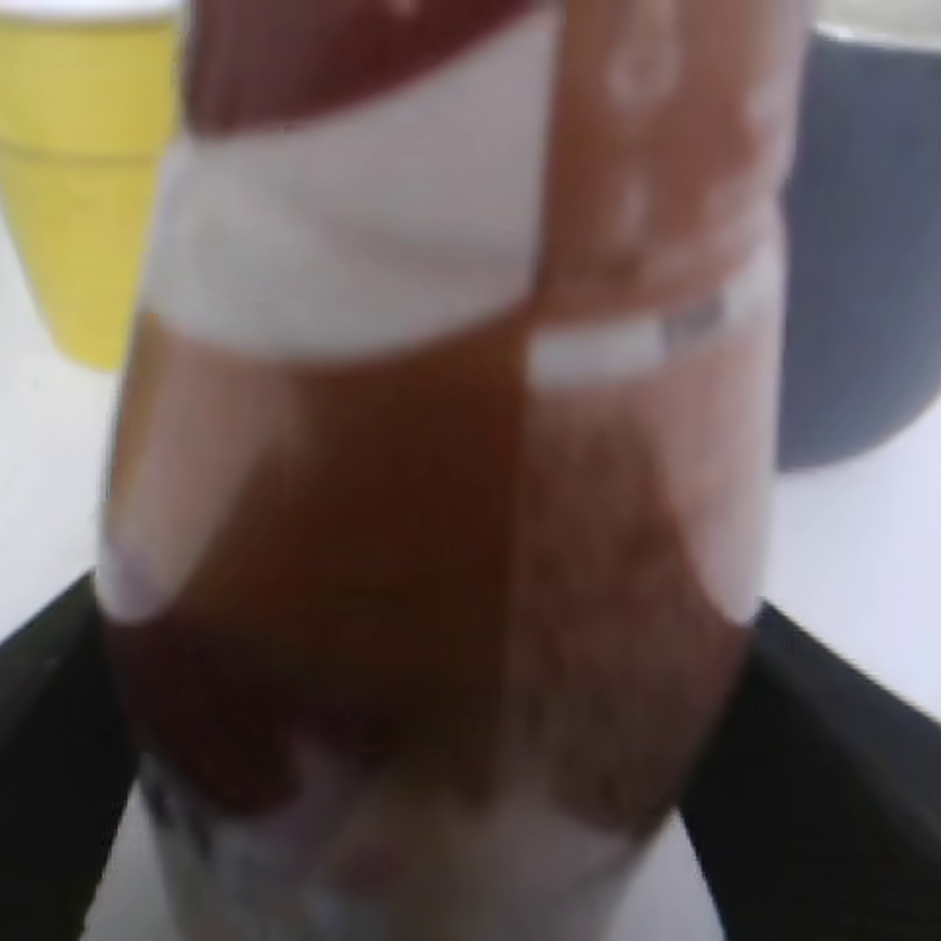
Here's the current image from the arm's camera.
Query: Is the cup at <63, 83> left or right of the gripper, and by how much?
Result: Looks like 5.0 cm left.
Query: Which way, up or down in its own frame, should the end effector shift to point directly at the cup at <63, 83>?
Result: Move up.
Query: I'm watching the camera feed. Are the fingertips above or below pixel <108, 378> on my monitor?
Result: The fingertips appear below pixel <108, 378> in the photo.
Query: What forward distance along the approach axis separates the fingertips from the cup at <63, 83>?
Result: Looks like 5.5 cm.
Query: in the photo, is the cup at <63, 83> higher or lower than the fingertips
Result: The cup at <63, 83> is higher in the photo.
